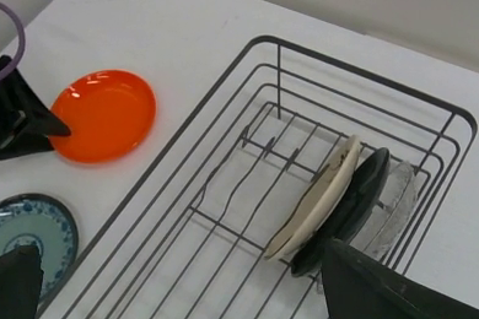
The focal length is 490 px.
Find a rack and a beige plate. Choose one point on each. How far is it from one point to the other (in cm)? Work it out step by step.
Rack: at (208, 260), depth ~ 54.4 cm
Beige plate: at (316, 199), depth ~ 43.3 cm
Offset in the image plane ~ 11.8 cm
Depth offset = 54.4 - 43.3 = 11.1 cm
Straight-line distance = sqrt(offset in the image plane**2 + depth offset**2) = sqrt(11.8**2 + 11.1**2) = 16.2 cm
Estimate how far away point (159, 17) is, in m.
0.739
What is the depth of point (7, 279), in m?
0.122
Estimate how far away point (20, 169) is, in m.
0.647
